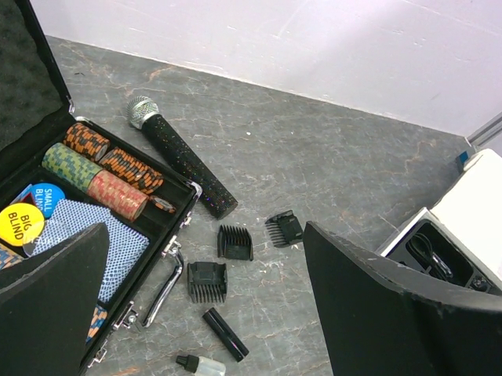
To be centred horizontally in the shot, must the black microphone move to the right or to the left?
Right
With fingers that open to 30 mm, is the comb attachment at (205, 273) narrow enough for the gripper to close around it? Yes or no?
No
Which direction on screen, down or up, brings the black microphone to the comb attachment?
Down
